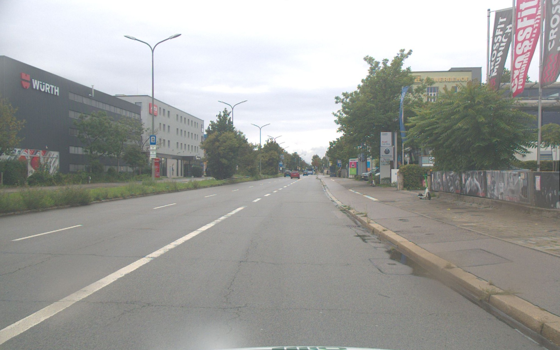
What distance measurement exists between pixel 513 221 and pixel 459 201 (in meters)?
7.03

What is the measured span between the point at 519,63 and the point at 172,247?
15.1 meters

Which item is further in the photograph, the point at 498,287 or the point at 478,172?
the point at 478,172

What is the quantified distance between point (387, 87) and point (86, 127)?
3703 cm

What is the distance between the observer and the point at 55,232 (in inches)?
510

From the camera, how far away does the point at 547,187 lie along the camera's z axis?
13.3 m

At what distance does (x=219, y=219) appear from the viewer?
16908 mm

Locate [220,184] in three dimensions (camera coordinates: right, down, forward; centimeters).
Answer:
(-673, 128, 4972)

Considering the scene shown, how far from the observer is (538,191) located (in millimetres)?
13747

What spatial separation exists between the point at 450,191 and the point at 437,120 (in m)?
3.30

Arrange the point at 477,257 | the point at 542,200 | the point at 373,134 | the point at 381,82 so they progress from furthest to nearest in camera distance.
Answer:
the point at 373,134, the point at 381,82, the point at 542,200, the point at 477,257

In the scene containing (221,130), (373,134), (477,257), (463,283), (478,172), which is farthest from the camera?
(221,130)

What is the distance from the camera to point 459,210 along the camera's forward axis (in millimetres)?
17644

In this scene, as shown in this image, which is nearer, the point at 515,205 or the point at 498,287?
the point at 498,287

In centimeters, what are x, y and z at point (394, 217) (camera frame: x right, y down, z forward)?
(380, 148, 1622)

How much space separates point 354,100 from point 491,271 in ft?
125

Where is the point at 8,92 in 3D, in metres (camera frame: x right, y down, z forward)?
(-28.14, -7.78, 48.06)

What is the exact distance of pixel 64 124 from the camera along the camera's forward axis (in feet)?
192

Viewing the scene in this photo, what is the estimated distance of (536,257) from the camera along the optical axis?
796 cm

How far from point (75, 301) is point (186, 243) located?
5.20 m

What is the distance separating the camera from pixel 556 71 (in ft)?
50.6

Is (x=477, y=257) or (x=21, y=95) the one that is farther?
(x=21, y=95)

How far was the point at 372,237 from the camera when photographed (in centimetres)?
1262
